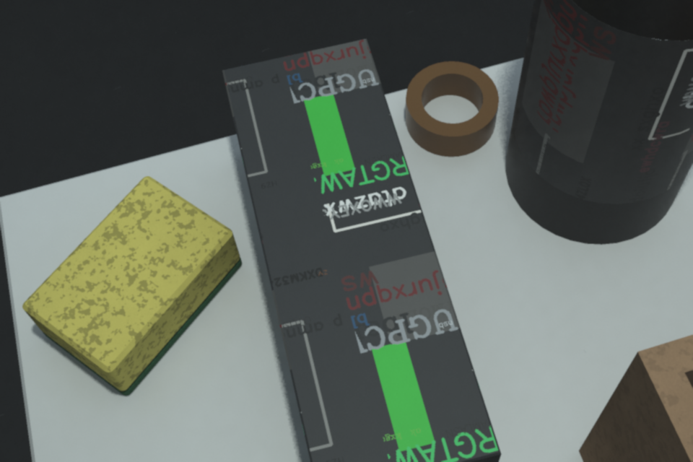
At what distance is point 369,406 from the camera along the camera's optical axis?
369mm

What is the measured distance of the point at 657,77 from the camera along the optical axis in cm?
35.9

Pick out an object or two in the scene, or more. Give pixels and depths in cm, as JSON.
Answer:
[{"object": "sponge", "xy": [135, 284], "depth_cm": 43.9}]

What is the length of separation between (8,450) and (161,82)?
544mm

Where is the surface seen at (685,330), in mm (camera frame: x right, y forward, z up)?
(160, 453, -47)

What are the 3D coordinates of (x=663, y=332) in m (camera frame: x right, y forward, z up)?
(0.150, 0.453, -0.048)

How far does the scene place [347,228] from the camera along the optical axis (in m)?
0.41

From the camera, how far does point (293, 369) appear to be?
0.38m

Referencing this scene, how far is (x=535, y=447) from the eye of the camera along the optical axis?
429 mm

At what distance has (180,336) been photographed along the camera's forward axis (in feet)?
1.51

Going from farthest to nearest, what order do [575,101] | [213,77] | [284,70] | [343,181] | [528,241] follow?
[213,77] → [528,241] → [284,70] → [343,181] → [575,101]

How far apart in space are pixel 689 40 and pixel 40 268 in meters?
0.32

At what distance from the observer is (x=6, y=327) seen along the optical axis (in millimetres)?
1194

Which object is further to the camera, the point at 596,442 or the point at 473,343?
the point at 473,343

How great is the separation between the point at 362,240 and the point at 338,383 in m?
0.06

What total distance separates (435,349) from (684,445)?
4.13 inches

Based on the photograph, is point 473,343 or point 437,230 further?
point 437,230

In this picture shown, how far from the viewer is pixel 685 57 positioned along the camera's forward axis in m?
0.35
